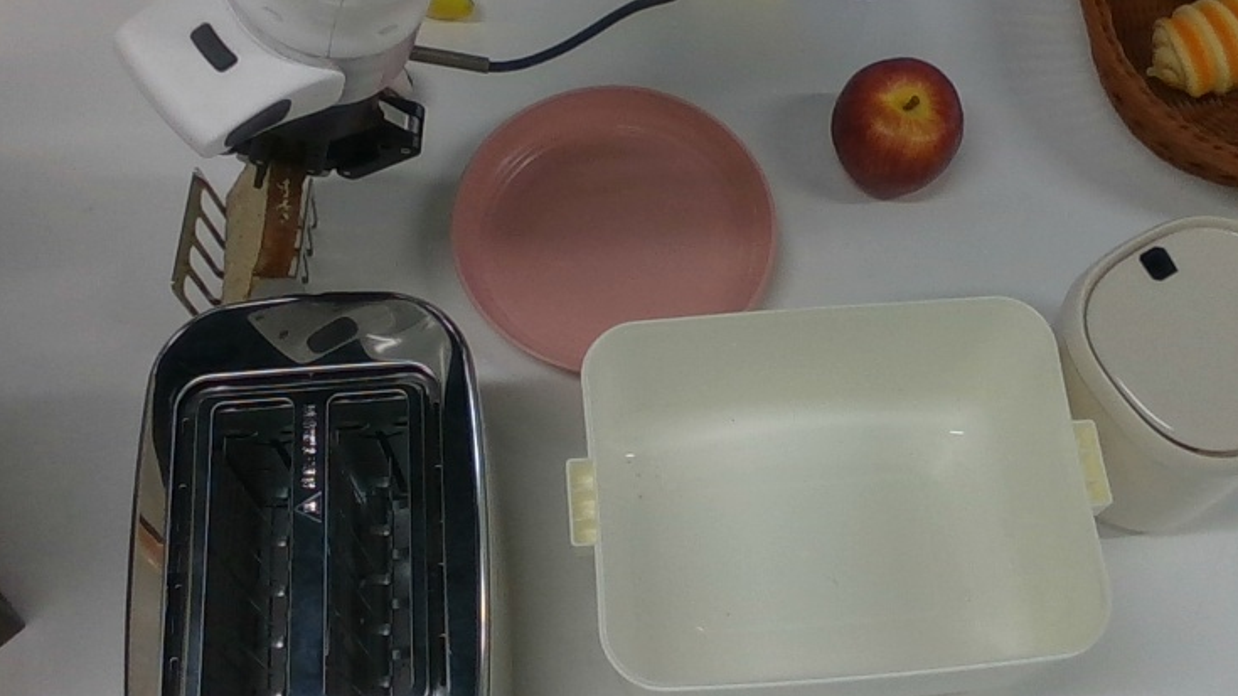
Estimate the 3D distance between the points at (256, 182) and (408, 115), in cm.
11.0
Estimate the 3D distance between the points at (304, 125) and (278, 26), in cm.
9.4
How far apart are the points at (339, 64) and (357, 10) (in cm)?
4.6
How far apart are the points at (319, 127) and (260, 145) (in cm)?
8.0
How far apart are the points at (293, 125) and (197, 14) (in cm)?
8.5
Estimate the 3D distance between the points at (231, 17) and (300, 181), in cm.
20.5
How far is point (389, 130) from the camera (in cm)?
77.5
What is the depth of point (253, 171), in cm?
82.5
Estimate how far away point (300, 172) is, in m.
0.815
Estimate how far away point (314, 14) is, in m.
0.597
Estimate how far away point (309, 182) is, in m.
0.838
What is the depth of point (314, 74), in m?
0.631
